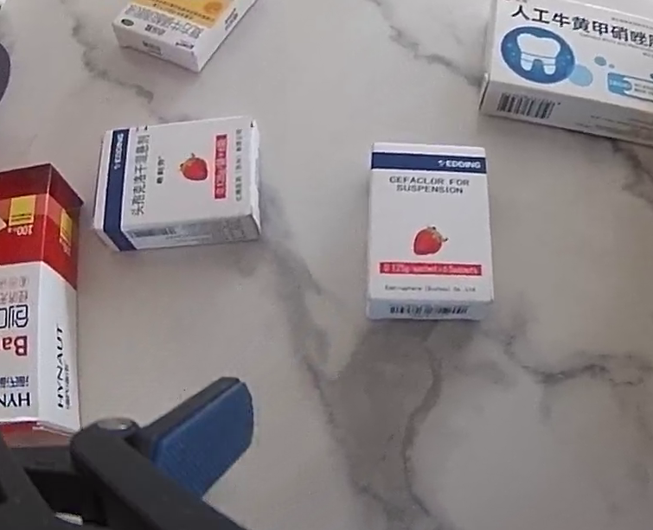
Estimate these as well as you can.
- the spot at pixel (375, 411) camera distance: 30 cm
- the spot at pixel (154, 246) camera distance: 34 cm
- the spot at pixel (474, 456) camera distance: 29 cm
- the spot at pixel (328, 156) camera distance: 35 cm
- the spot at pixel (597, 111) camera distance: 33 cm
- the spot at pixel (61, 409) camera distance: 28 cm
